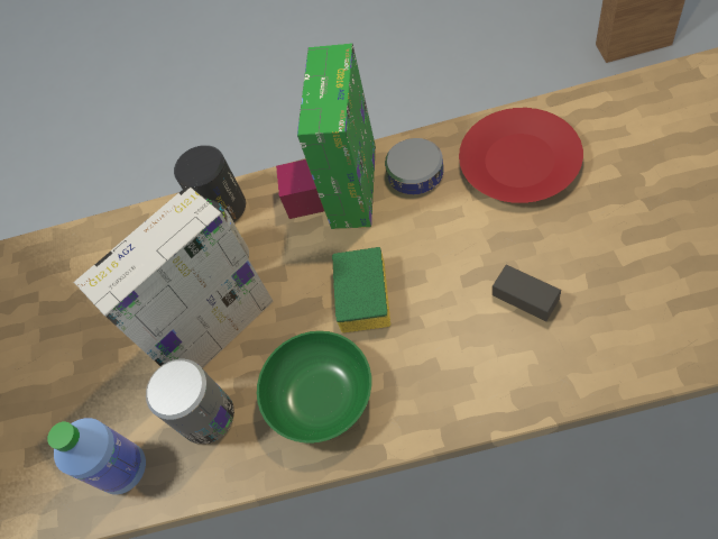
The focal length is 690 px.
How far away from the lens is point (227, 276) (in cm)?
84.9

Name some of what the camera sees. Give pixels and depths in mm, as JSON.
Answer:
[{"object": "sponge", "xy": [360, 290], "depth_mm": 900}, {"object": "can", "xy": [210, 179], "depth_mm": 948}, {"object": "box", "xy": [338, 135], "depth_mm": 823}, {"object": "bottle", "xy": [97, 455], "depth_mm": 773}]

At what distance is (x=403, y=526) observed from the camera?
153.9 centimetres

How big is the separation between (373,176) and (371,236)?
0.100 m

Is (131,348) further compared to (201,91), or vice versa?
(201,91)

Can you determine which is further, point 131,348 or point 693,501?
point 693,501

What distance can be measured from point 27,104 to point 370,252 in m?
2.041

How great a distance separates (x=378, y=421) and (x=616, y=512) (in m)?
0.892

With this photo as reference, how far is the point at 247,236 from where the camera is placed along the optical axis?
40.28 inches

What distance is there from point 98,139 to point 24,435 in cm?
160.7

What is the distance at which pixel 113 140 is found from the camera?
230.4 cm

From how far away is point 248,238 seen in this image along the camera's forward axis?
1.021m

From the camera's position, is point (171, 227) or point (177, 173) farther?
point (177, 173)

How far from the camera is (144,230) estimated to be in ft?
2.552

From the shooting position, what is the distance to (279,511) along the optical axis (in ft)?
5.249

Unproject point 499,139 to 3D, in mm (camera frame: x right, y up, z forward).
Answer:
(212, 195, 1030)

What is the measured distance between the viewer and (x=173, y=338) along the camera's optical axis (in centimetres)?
84.0

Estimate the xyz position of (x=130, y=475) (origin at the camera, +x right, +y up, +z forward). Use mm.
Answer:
(-280, -252, 839)
